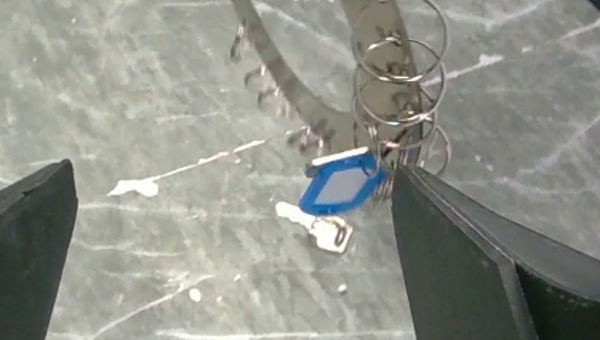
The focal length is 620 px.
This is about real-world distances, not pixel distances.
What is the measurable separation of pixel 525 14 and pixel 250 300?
33.8cm

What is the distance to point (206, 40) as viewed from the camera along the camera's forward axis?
0.47 metres

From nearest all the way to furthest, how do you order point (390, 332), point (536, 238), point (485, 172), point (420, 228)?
point (536, 238) → point (420, 228) → point (390, 332) → point (485, 172)

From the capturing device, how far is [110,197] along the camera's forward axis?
1.355 feet

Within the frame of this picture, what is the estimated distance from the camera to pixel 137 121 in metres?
0.44

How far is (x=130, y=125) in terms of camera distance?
1.432ft

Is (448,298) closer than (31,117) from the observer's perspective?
Yes

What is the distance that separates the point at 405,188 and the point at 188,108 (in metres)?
0.33

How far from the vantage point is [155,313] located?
38.9cm

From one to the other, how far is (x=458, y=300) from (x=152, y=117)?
0.36m

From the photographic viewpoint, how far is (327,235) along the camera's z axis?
42.3 centimetres

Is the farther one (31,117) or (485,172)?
(485,172)

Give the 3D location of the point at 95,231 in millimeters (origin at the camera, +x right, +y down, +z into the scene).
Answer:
(-134, 40, 403)

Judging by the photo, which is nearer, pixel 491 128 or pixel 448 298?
pixel 448 298

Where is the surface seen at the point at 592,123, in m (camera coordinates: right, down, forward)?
(0.227, -0.038, 0.495)

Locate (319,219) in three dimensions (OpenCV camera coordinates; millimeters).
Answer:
(12, 33, 426)

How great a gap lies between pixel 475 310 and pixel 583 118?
447 mm

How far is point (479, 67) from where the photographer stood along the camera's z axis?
50.1 centimetres

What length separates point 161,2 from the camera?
48.3cm

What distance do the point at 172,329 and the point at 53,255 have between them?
26.7 centimetres

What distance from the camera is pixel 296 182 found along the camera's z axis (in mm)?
438

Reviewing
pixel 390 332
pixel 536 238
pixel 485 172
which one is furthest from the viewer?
pixel 485 172

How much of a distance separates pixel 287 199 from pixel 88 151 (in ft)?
0.47
